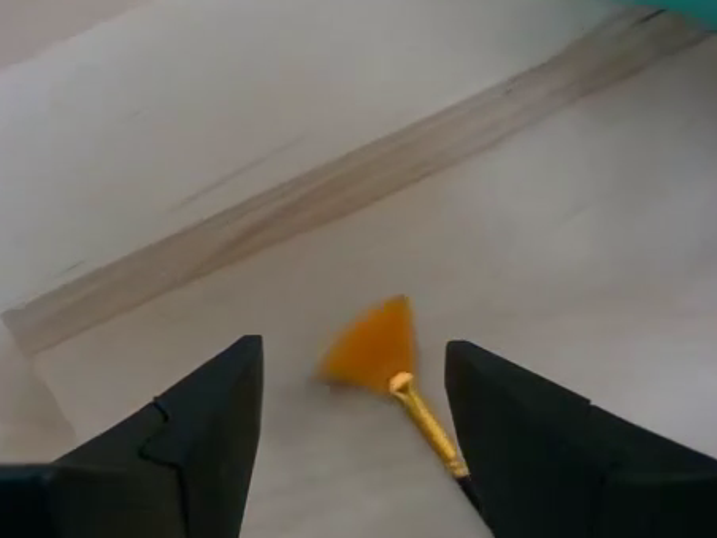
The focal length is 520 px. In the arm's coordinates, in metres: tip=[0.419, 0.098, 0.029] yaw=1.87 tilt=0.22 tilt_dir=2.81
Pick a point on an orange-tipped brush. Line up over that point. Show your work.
Orange-tipped brush: pixel (370, 361)
Where the gripper would land: (345, 343)
Gap right in the picture: about 0.006 m
Gap up in the picture: about -0.005 m
Picture right, in the arm's axes = (cos(yaw), sin(yaw)) = (cos(1.87), sin(1.87)) = (-0.295, 0.956)
Picture up, in the arm's axes = (-sin(yaw), cos(yaw)) = (-0.956, -0.295)
Move = gap right * picture right + gap up * picture up = 0.006 * (-0.295, 0.956) + (-0.005) * (-0.956, -0.295) = (0.003, 0.007) m
New position = tip + move = (0.419, 0.098) + (0.003, 0.007) = (0.422, 0.105) m
Distance to move = sqrt(0.003^2 + 0.007^2) = 0.008 m
Already lined up (within 0.02 m)? 0.008 < 0.02, so yes
